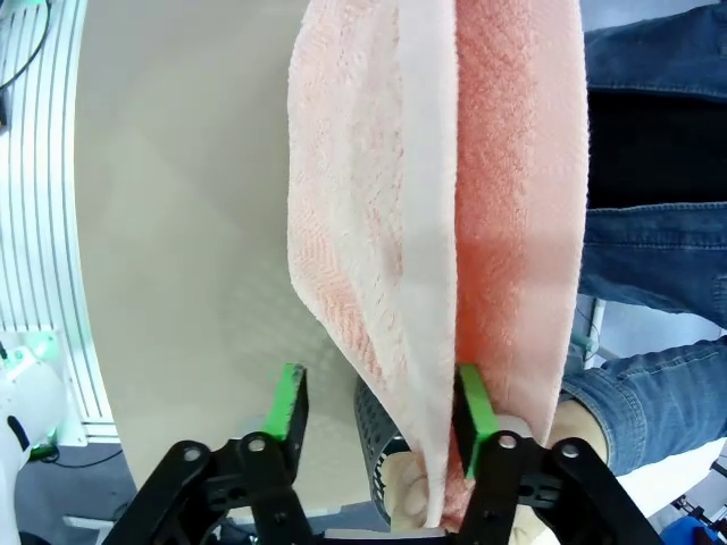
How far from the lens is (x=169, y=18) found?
15.91 inches

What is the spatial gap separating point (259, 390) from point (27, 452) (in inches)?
16.13

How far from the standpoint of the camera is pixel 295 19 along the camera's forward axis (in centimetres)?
44.3

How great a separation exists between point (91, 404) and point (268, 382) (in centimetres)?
39.0

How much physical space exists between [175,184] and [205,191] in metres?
0.039

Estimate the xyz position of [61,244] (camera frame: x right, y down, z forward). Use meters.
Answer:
(-0.503, -0.059, 0.550)

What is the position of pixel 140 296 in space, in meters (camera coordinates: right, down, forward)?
(-0.291, 0.022, 0.478)

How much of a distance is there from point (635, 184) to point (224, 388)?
573mm

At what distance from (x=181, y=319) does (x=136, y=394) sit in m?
0.138

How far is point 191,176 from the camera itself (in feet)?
1.516

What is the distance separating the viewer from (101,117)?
41.3 cm

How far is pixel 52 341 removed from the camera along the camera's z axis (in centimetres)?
57.0

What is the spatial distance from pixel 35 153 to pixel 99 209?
253 millimetres

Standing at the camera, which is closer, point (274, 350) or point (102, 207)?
point (102, 207)

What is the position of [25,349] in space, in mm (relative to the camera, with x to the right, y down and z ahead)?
(-610, 124, 551)

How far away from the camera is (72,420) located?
0.605 meters

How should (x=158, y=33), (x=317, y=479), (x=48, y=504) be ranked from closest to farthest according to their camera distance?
(x=158, y=33) < (x=317, y=479) < (x=48, y=504)

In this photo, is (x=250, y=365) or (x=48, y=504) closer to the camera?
(x=250, y=365)

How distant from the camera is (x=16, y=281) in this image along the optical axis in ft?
1.762

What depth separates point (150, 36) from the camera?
1.325ft

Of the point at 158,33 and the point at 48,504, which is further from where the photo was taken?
the point at 48,504

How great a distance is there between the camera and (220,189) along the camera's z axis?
47.4cm

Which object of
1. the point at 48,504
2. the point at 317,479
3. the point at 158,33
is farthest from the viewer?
the point at 48,504
